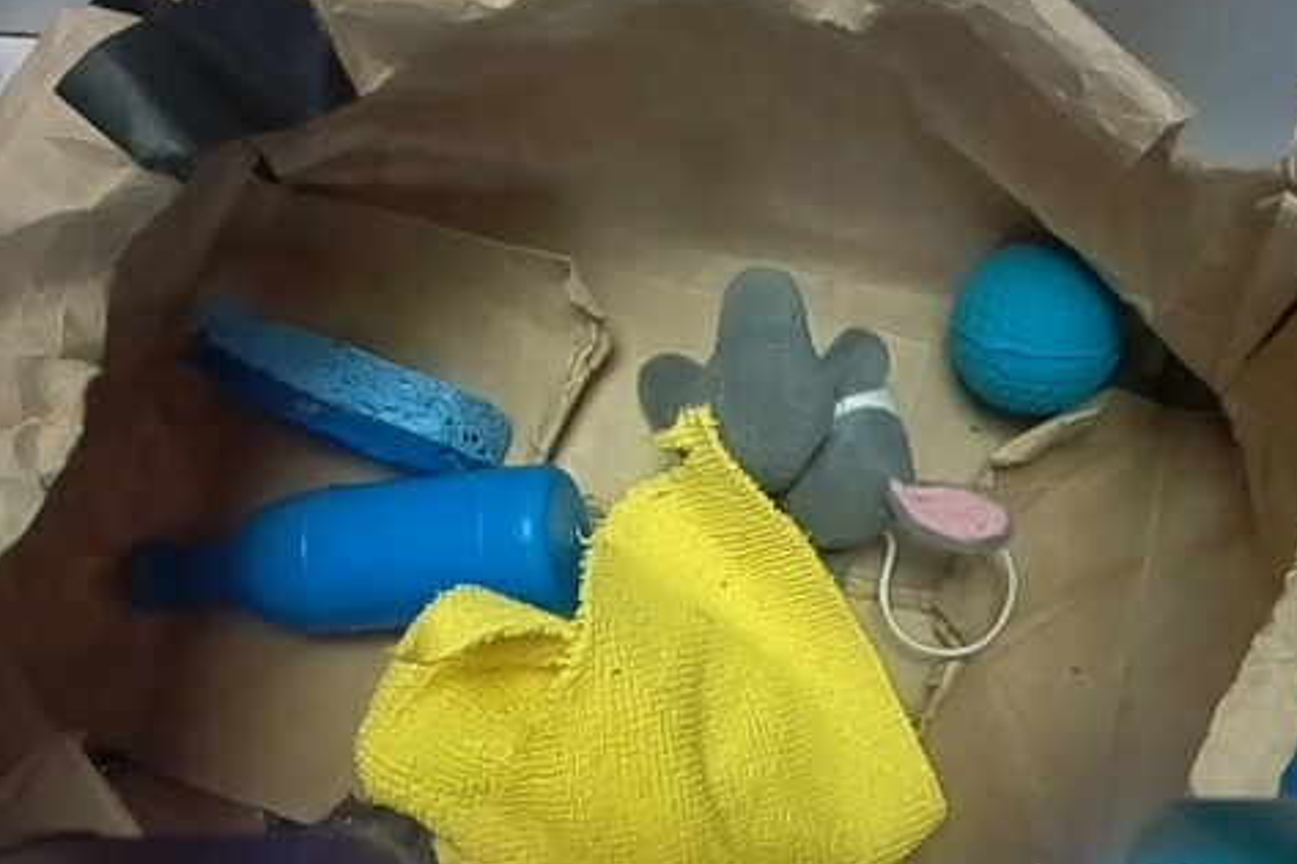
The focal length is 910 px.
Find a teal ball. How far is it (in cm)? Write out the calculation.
Position in the image: (1037, 322)
Opposite edges: (1036, 245), (1036, 415)
Size in pixels = 415 − 245 = 170 px
Real size ≈ 3.8 cm
Distance = focal length × real size / size in pixels = 910 × 3.8 / 170 = 20.3 cm
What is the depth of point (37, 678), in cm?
18.1
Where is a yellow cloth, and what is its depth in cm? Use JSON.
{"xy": [664, 774], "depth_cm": 17.1}
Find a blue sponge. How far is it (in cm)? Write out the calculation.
Position in the image: (379, 407)
Opposite edges: (189, 333), (500, 457)
Size in pixels = √((500 − 189)² + (457 − 333)²) = 335 px
Real size ≈ 7.5 cm
Distance = focal length × real size / size in pixels = 910 × 7.5 / 335 = 20.4 cm
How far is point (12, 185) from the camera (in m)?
0.12
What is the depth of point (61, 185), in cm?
11.9
